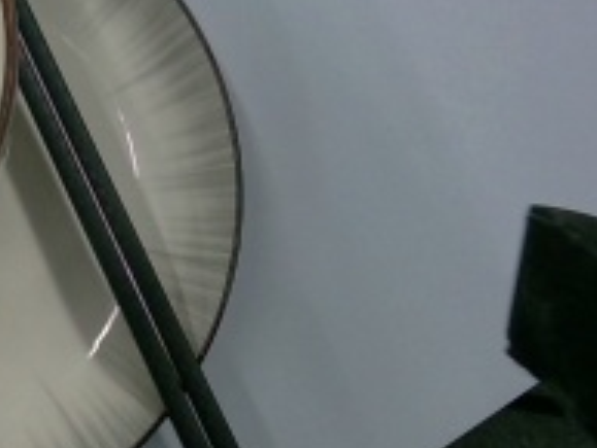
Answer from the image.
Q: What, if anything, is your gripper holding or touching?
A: My gripper doesn't appear to be holding anything.
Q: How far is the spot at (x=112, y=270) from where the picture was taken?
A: 16.5 cm
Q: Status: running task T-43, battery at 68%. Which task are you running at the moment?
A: Task T-43
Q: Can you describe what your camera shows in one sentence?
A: A pale plate with a dark rim sits on a light grey surface with two thin dark sticks like chopsticks lying across it, and part of a black gripper shows at the lower right.
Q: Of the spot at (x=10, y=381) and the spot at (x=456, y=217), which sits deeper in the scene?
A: The spot at (x=456, y=217)
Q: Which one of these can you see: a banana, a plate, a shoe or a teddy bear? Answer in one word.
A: Plate
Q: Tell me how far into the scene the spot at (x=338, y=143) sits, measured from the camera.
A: 22.8 cm
